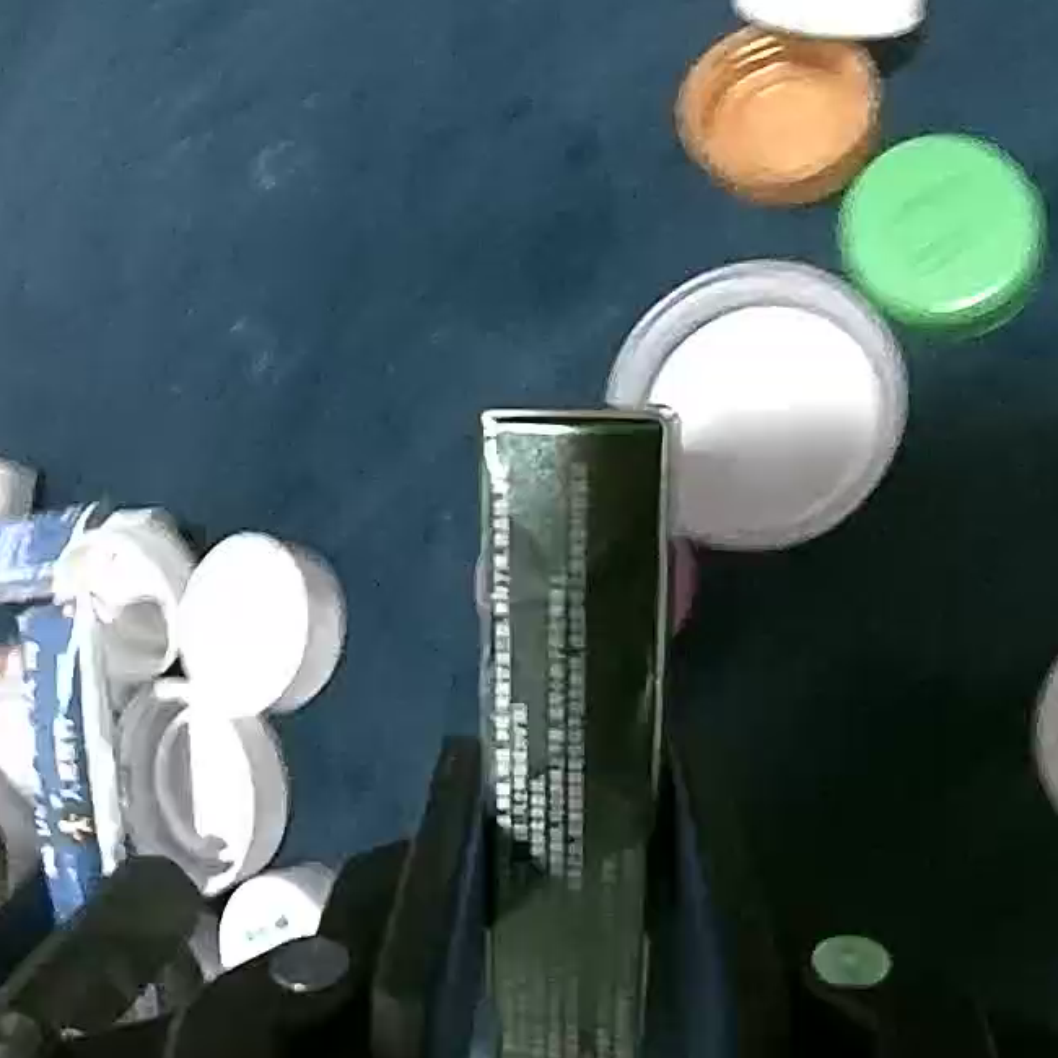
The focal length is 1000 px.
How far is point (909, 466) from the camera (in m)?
0.126
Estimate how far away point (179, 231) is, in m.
0.186
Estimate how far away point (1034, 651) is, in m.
0.117
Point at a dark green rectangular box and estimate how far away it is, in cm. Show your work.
Pixel: (573, 734)
Edges: (480, 749), (661, 750)
Span in the image = √((661 - 480)² + (750 - 749)²) = 181 px
Physical span ≈ 2.0 cm
Distance = focal length · physical span / span in the image = 1000 · 2.0 / 181 = 11.0 cm
